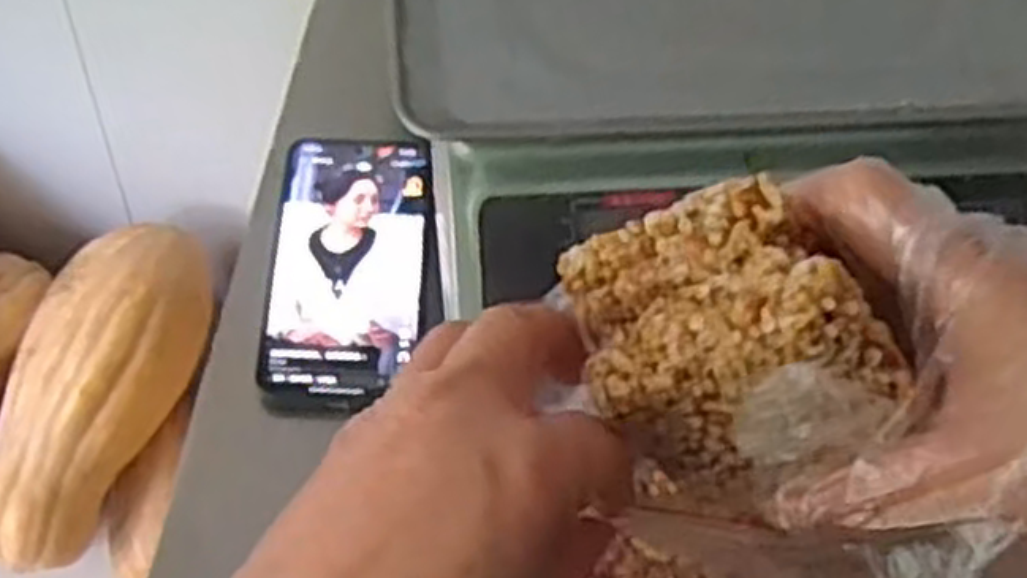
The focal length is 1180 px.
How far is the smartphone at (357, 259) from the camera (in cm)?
60.3
